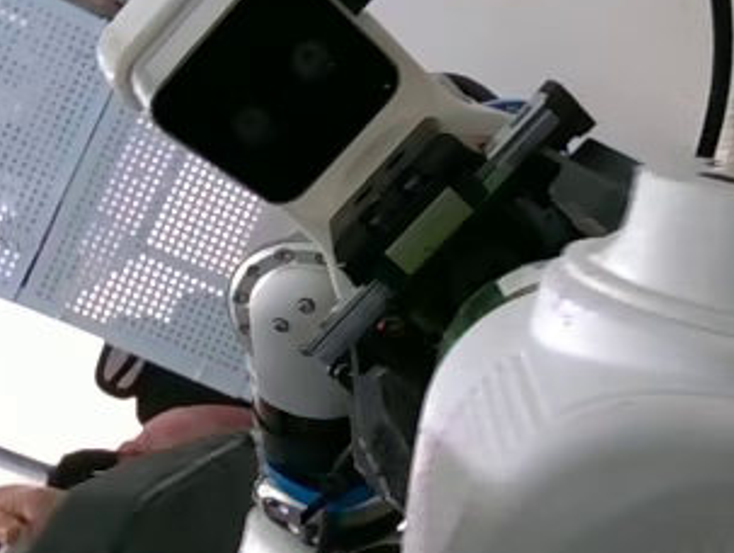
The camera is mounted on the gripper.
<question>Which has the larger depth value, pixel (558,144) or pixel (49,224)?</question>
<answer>pixel (49,224)</answer>
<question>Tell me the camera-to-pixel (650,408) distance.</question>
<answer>3.0 in</answer>
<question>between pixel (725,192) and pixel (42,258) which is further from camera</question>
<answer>pixel (42,258)</answer>
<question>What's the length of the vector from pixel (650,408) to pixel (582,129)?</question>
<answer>5.1 in</answer>
